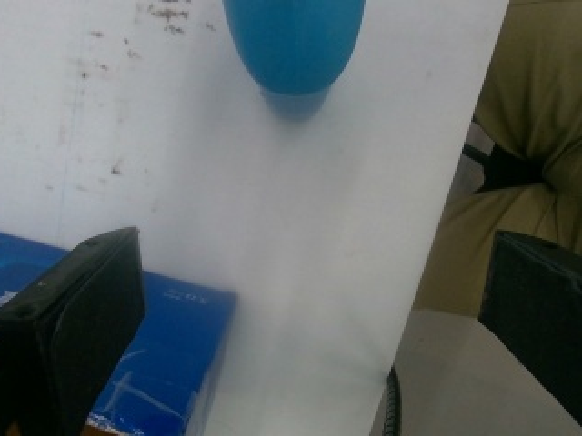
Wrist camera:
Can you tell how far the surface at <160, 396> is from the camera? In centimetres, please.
19.0
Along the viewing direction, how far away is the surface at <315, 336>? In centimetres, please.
33.1
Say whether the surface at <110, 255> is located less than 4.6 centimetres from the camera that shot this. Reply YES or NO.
NO
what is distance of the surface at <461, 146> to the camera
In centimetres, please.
30.2
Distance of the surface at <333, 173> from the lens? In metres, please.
0.306
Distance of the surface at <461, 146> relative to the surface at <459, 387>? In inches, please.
37.6
